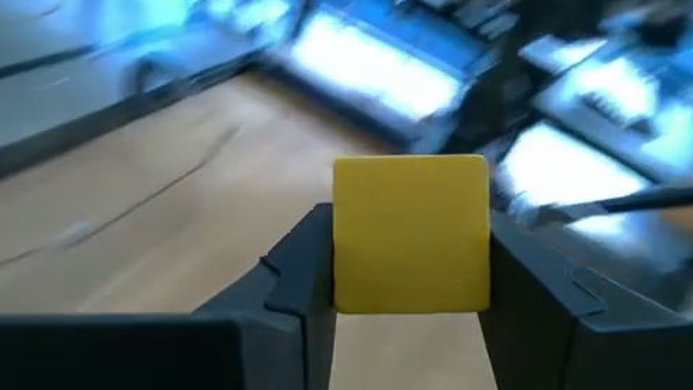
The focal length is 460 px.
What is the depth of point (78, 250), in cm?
40.6
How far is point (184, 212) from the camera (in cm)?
48.9
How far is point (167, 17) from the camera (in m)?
2.944
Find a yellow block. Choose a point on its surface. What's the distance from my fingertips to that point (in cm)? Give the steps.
Where the fingertips would meet: pixel (405, 231), depth ≈ 11.0 cm
Yellow block: pixel (410, 199), depth ≈ 8.9 cm
Ahead = object depth - fingertip depth = 8.9 - 11.0 = -2.1 cm
Right of the fingertips ≈ -0.1 cm
Down from the fingertips ≈ -1.0 cm
Distance = √(ahead² + right² + down²) = √((-2.1)² + (-0.1)² + (-1.0)²) = 2.3 cm
